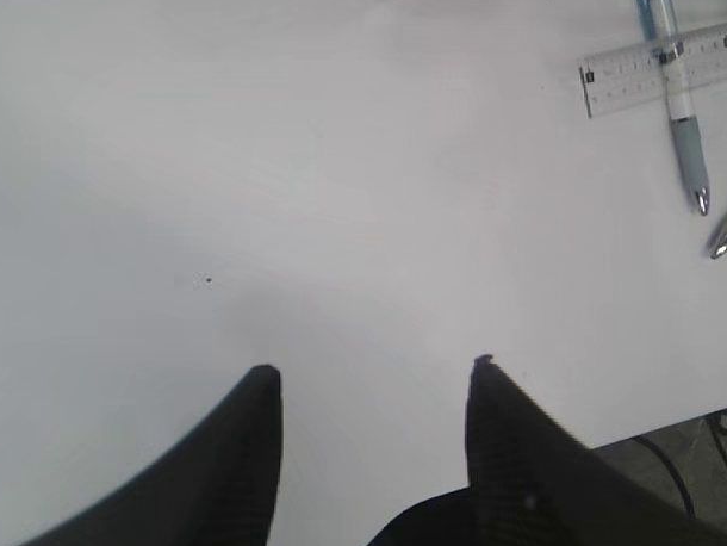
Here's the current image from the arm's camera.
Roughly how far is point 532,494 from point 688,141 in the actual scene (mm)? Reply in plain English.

Point 532,494 and point 688,141 are 292 millimetres apart.

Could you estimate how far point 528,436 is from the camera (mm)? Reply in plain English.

In camera coordinates, point 528,436 has a depth of 89 millimetres.

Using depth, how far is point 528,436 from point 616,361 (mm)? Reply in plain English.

A straight line from point 528,436 to point 616,361 would be 266 millimetres long.

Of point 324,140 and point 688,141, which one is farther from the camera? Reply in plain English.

Of point 688,141 and point 324,140, the camera is farther from point 688,141.

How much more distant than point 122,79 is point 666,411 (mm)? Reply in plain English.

The extra depth of point 666,411 over point 122,79 is 103 millimetres.

